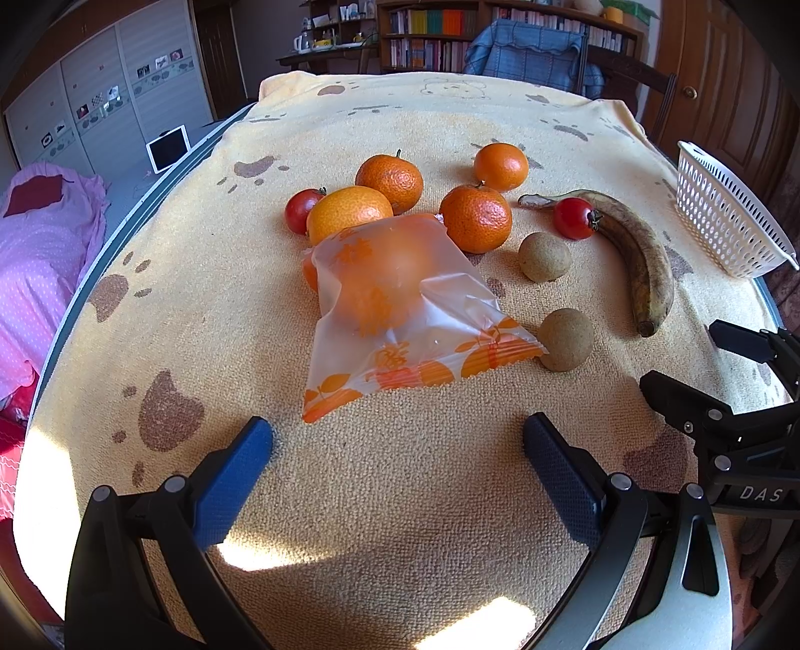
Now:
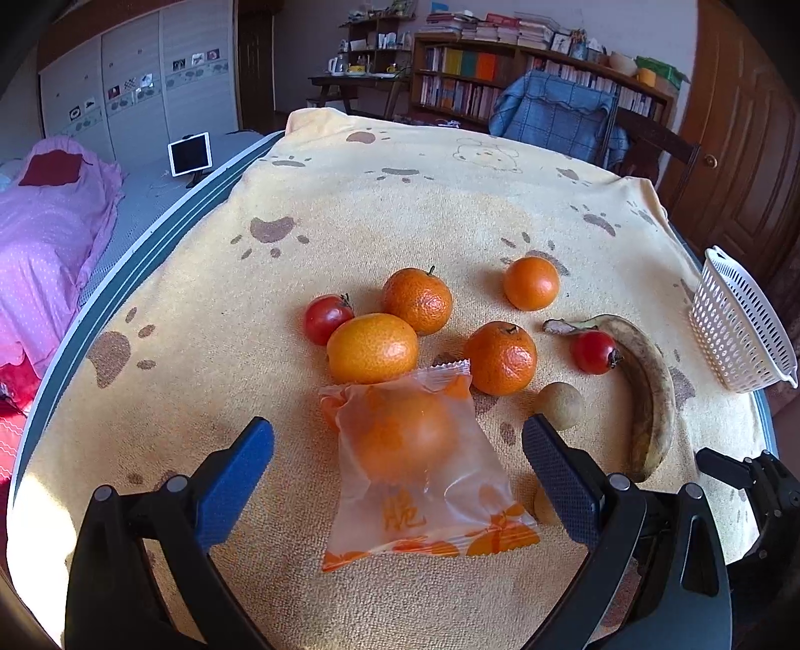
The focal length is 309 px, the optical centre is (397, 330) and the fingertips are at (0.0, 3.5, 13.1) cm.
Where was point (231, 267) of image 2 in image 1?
[218, 200]
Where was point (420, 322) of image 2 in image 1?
[391, 192]
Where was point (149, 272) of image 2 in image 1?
[142, 224]
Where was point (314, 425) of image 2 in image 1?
[299, 298]
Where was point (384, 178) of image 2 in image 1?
[355, 113]
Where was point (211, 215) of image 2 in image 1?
[197, 168]
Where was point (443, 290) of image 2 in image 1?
[411, 166]
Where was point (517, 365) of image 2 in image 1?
[489, 213]
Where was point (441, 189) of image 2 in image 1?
[410, 112]
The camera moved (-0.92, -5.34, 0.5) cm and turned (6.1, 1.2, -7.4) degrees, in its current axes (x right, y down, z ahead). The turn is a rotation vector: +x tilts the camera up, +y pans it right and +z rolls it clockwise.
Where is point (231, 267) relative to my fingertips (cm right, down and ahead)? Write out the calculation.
In image 1: (218, 200)
Lens distortion: too large to triangulate
Depth by eye ≈ 20.8 cm
Right of the camera ≈ -12.7 cm
Down from the camera ≈ -4.8 cm
Offset = (right, down, depth) − fingertips = (-12.7, -4.8, 20.8) − (0.0, 3.5, 13.1) = (-12.7, -8.3, 7.7) cm
If I closed now, would that point be between the fingertips? no
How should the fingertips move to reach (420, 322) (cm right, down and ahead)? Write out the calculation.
In image 1: (391, 192)
Lens distortion: too large to triangulate
Depth by eye ≈ 15.9 cm
Right of the camera = (x − centre x) × depth ÷ focal length = (420 − 397) × 15.9 ÷ 309 = 1.2 cm
Down from the camera = (y − centre y) × depth ÷ focal length = (322 − 330) × 15.9 ÷ 309 = -0.4 cm
Offset = (right, down, depth) − fingertips = (1.2, -0.4, 15.9) − (0.0, 3.5, 13.1) = (1.2, -3.9, 2.8) cm
If I closed now, would that point be between the fingertips? no
